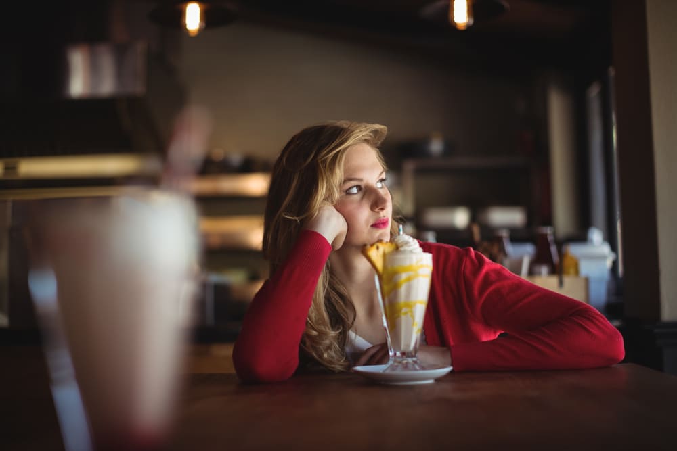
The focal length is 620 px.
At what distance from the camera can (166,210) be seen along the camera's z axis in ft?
17.8

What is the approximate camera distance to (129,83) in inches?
195

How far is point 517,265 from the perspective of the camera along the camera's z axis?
2277 mm

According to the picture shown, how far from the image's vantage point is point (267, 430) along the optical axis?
0.78 metres

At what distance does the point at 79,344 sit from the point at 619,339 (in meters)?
2.78

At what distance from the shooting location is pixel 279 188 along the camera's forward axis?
169cm

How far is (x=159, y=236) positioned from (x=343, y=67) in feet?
7.89

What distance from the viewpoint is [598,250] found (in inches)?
102

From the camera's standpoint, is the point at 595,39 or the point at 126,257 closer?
the point at 595,39

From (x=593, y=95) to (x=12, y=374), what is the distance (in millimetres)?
4501

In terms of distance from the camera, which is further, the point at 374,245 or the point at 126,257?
the point at 126,257

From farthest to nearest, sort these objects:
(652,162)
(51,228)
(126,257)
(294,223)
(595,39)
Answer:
(126,257) → (595,39) → (51,228) → (652,162) → (294,223)

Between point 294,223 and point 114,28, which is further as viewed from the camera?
point 114,28

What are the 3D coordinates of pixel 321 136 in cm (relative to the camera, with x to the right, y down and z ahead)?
(-4, -24, 165)

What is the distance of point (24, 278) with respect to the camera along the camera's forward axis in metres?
3.17

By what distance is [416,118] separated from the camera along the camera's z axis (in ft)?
19.5

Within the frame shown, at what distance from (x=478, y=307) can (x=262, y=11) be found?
197 inches

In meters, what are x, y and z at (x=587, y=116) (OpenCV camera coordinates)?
(1.99, -0.87, 4.96)

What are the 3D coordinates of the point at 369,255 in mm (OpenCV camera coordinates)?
(54, 52, 1092)

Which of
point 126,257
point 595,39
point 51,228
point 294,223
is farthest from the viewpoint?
point 126,257

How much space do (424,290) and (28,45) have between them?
16.9 feet

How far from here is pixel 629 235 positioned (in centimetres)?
236

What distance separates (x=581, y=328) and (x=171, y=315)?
11.6 ft
